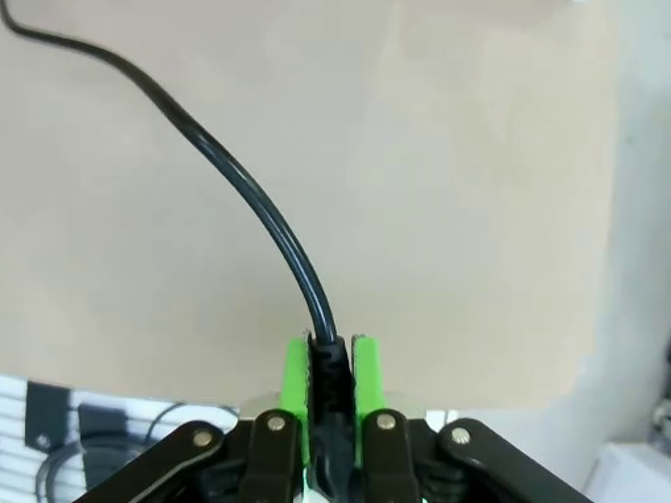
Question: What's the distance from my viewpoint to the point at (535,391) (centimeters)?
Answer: 42.5

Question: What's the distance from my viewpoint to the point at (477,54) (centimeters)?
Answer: 37.6

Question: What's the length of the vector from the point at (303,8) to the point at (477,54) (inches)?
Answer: 6.0

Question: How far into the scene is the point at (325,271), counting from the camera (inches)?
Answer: 14.9

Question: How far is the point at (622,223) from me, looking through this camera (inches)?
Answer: 57.0

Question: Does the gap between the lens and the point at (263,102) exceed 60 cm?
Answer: no

